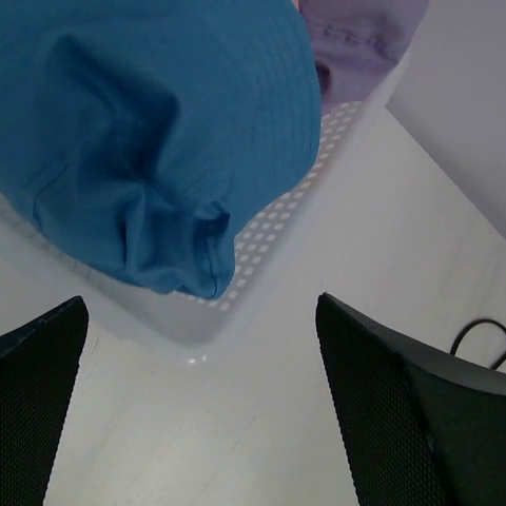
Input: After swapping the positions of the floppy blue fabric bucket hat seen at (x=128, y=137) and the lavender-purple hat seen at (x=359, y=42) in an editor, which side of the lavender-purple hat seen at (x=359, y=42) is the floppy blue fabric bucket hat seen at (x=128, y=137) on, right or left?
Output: Right
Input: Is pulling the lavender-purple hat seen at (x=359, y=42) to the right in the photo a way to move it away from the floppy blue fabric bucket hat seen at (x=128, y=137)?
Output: Yes
